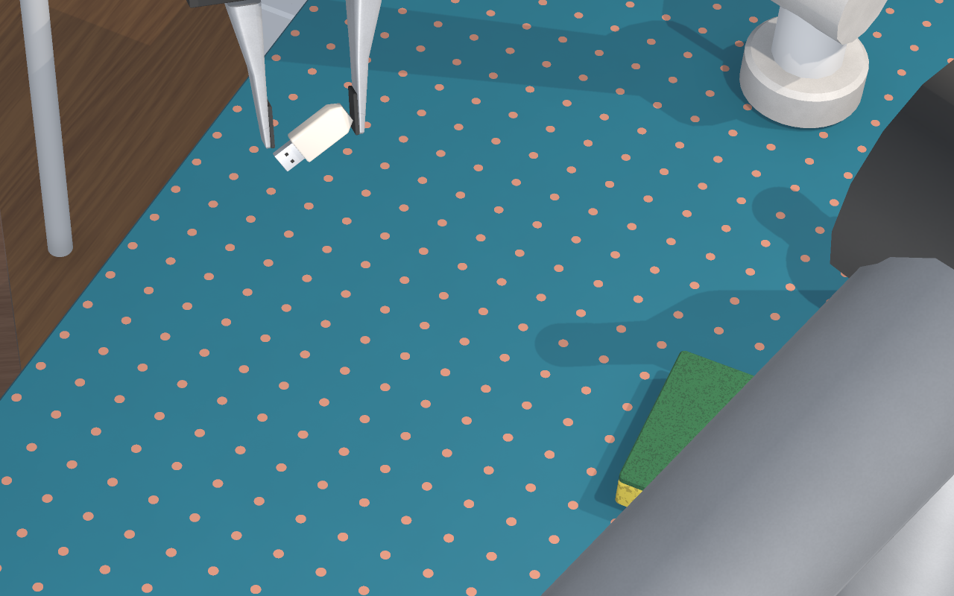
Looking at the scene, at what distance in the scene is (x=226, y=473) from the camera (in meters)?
1.569

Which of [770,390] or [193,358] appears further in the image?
[193,358]

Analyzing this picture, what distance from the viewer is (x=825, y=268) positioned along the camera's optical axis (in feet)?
5.604

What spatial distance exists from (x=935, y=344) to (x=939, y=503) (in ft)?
0.347

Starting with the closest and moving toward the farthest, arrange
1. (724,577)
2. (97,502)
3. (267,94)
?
(724,577) < (97,502) < (267,94)

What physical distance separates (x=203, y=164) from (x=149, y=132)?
3.976 feet

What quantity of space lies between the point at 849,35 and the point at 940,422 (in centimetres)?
106.6

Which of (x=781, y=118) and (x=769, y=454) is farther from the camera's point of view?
(x=781, y=118)

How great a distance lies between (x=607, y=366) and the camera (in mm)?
1642

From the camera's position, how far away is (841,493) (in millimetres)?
692

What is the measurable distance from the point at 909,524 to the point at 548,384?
83.5cm

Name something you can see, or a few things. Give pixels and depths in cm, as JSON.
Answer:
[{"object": "plug", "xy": [314, 135], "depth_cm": 131.1}]

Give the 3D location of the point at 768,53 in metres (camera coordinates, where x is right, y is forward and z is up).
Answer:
(0.208, 1.791, 0.175)

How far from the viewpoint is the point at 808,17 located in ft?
5.654

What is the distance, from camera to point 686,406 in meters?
1.587

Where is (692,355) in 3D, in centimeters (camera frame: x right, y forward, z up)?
(13.9, 161.4, -3.7)

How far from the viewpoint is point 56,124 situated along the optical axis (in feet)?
8.676

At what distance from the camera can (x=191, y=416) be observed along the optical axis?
1.596 metres
